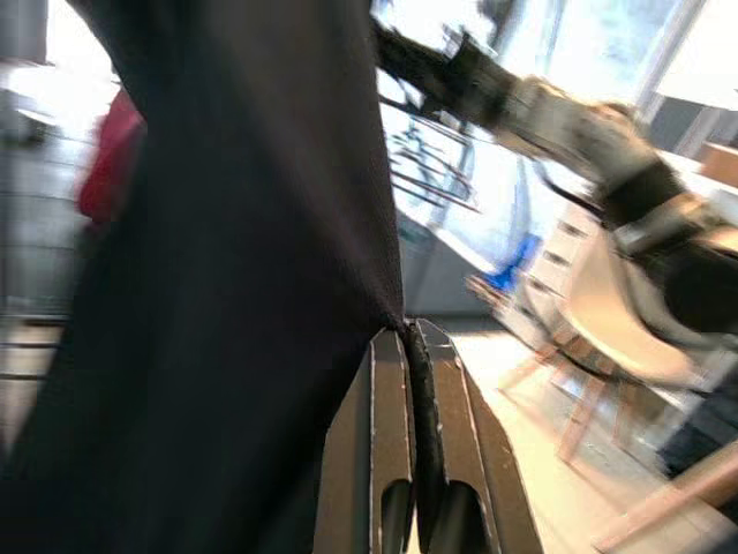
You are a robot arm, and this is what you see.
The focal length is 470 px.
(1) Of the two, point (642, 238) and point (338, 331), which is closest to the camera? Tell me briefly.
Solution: Point (338, 331) sits closer.
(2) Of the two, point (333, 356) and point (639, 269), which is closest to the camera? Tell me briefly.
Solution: Point (333, 356) sits closer.
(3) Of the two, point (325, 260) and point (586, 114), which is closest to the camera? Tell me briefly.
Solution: Point (325, 260) sits closer.
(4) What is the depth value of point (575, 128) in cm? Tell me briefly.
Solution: It's 34.6 cm away.
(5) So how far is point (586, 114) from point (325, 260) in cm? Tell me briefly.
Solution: My estimate is 31.6 cm.
